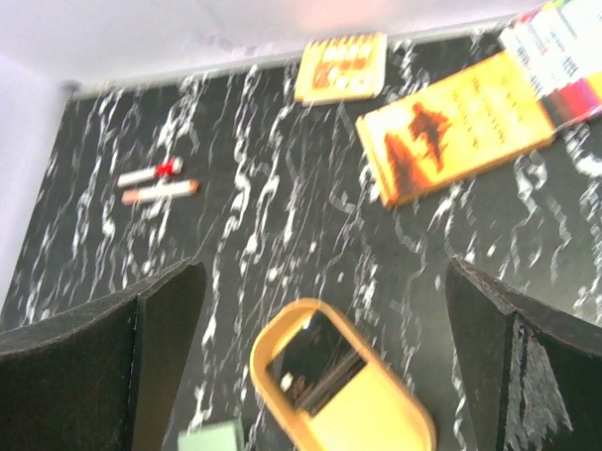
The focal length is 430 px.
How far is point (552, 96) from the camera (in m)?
0.42
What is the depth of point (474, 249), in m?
0.42
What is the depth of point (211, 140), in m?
0.58
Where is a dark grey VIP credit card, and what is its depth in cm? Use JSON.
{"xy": [316, 364], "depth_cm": 41.3}
